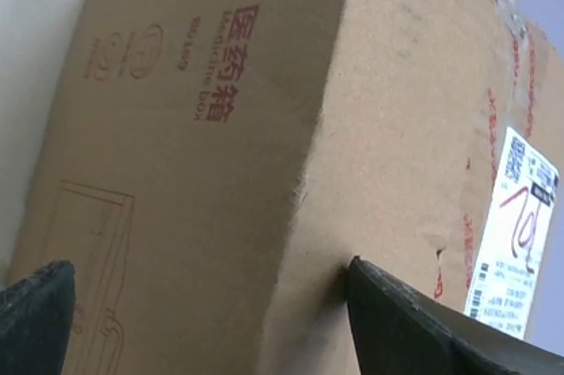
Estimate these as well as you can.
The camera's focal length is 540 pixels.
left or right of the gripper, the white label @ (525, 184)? right
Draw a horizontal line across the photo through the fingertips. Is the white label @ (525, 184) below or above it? above
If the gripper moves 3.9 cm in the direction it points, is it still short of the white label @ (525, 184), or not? yes
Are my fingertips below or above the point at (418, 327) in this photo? above
